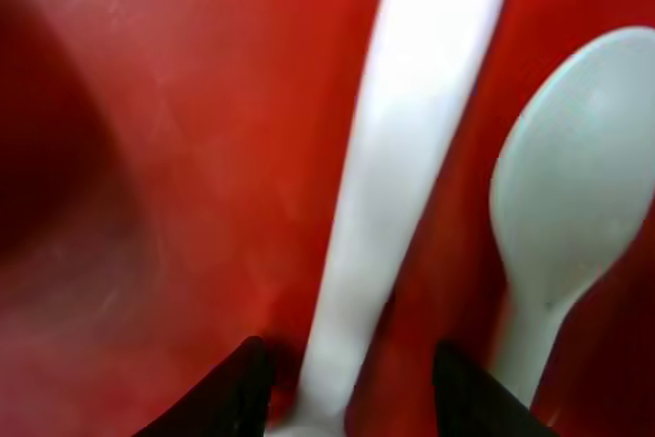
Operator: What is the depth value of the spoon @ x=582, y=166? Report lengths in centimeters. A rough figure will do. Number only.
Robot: 9
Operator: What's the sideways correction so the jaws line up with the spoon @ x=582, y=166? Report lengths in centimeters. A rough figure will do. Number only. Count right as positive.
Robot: 5
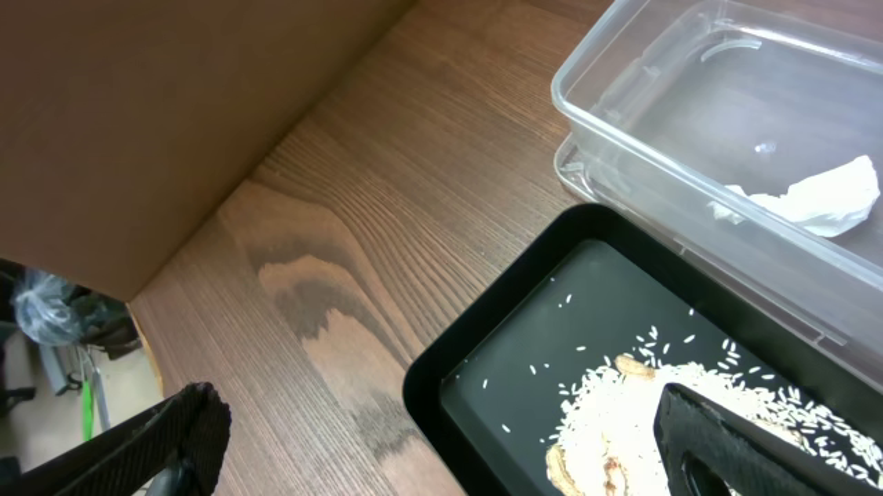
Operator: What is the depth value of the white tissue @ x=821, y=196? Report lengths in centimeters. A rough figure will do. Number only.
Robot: 25
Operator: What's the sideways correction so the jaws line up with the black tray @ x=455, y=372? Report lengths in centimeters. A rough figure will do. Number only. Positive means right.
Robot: 1
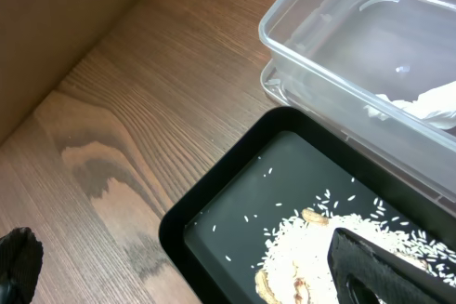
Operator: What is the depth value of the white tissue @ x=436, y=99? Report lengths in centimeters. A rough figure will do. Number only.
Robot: 25
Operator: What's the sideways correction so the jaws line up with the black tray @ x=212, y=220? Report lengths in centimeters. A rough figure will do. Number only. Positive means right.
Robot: 3
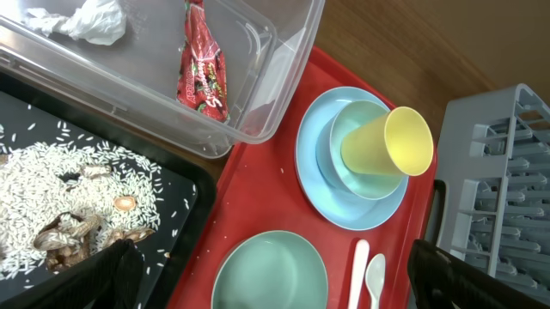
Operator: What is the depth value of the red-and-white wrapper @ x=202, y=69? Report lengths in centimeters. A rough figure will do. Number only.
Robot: 30
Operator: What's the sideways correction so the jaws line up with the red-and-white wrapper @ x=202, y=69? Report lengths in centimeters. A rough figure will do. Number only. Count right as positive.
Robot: -8
